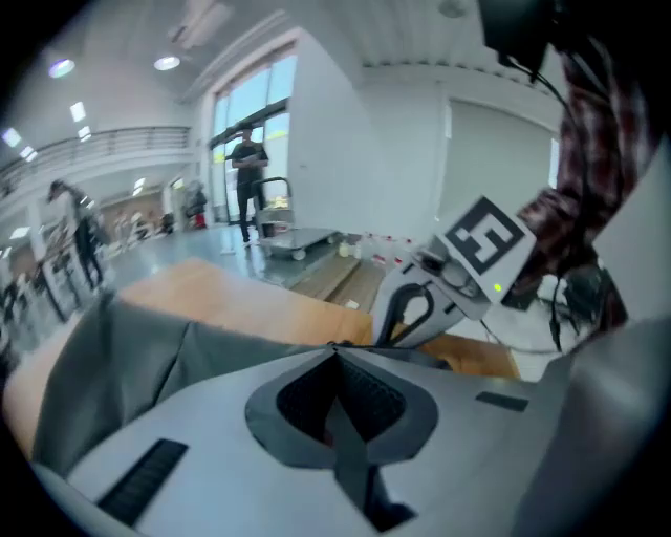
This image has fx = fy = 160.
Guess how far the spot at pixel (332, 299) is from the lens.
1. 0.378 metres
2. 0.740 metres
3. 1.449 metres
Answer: 3
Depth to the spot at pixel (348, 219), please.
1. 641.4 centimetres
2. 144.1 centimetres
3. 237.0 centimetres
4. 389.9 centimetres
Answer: 3
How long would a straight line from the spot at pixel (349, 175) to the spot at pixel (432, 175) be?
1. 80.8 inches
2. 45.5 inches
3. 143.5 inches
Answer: 2
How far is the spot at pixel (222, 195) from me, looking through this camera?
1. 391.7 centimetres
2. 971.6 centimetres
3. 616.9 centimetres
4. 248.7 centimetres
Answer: 1
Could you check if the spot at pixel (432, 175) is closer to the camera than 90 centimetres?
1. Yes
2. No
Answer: 2
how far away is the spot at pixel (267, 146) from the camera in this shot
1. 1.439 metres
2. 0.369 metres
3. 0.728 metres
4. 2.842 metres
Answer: 4
